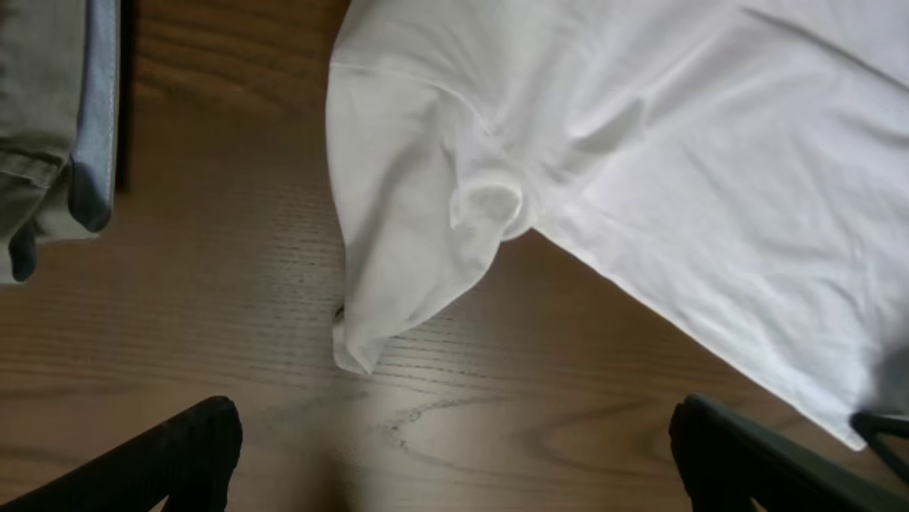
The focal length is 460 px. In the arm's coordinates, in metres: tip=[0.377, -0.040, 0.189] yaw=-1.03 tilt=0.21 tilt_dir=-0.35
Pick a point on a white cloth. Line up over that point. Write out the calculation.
White cloth: at (671, 130)
Spot straight below the gripper: (403, 209)
Error right in the picture ≈ 0.168 m
Error up in the picture ≈ 0.047 m
Picture right, in the arm's axes = (cos(yaw), sin(yaw)) = (cos(-1.03), sin(-1.03)) = (0.515, -0.857)
Picture up, in the arm's axes = (-sin(yaw), cos(yaw)) = (0.857, 0.515)
Move = error right * picture right + error up * picture up = 0.168 * (0.515, -0.857) + 0.047 * (0.857, 0.515) = (0.127, -0.120) m
Target = tip + move = (0.377, -0.040) + (0.127, -0.120) = (0.504, -0.160) m
Length of the move = sqrt(0.127^2 + (-0.120)^2) = 0.175 m
Lined up before the move (within 0.02 m)? 0.175 >= 0.02, so no
